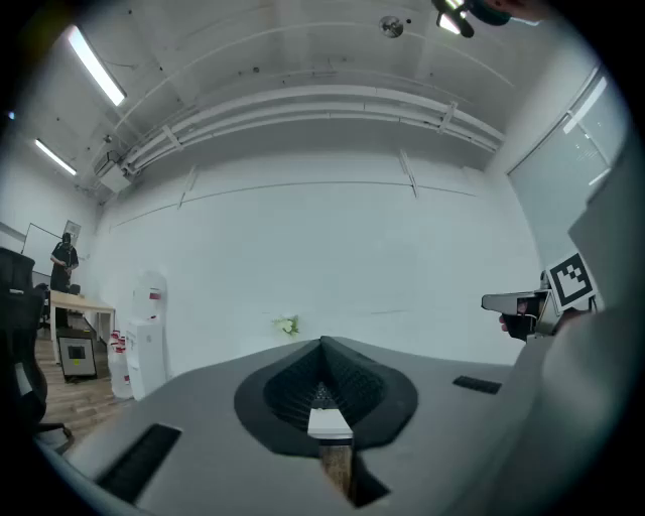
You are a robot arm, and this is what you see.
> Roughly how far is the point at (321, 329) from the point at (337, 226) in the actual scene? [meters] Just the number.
0.769
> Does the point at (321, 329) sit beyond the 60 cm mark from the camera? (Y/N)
Y
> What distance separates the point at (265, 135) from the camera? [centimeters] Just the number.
152.6
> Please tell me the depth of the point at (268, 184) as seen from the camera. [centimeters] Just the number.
133.4
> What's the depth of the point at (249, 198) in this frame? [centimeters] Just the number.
129.6
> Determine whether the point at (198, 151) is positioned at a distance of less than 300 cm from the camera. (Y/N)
Y
